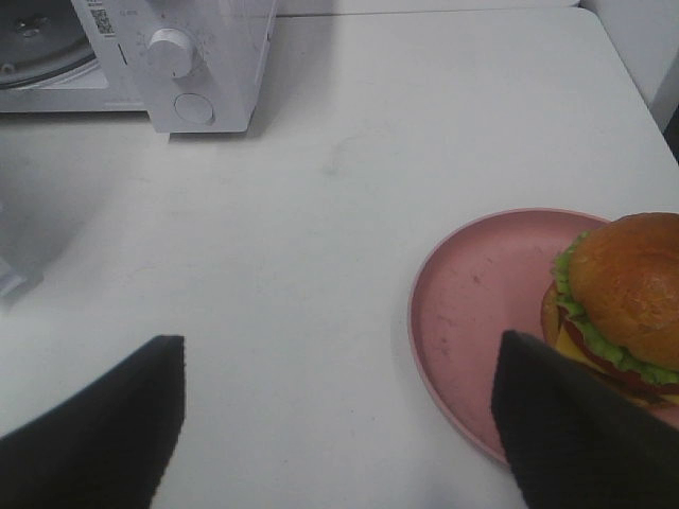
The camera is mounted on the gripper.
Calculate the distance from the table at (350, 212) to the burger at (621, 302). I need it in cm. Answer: 24.4
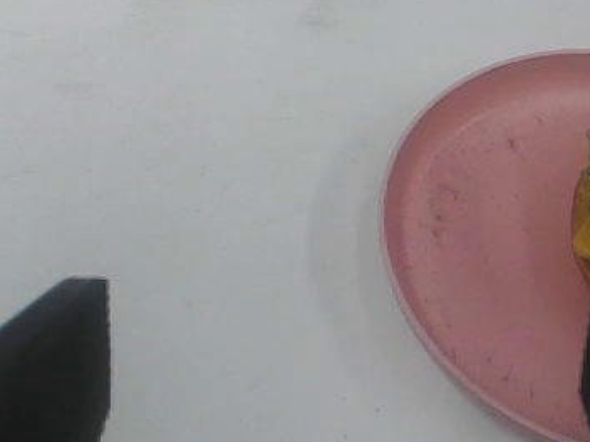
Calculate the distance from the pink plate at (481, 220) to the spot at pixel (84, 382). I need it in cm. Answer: 31.2
